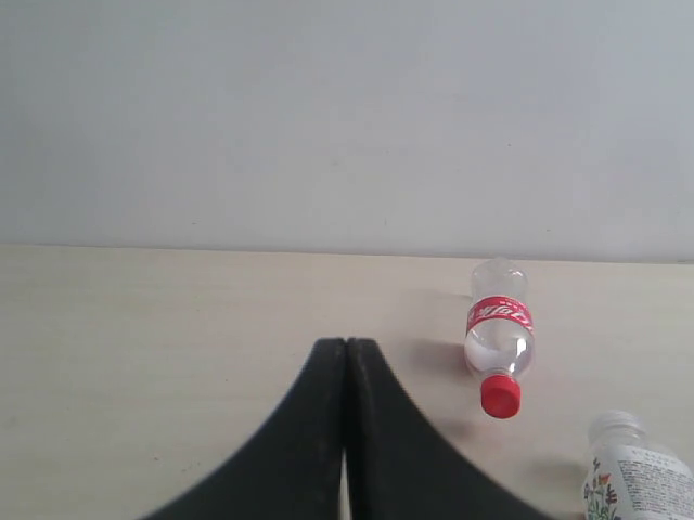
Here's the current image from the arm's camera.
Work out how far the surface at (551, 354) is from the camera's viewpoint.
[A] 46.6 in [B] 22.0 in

B

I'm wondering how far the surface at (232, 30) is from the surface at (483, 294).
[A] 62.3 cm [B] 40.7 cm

B

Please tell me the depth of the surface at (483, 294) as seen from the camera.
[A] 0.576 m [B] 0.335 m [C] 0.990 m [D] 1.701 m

A

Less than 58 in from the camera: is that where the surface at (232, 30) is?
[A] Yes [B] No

A

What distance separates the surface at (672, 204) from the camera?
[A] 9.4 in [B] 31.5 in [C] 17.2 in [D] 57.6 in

B

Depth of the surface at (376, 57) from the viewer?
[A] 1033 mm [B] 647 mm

B

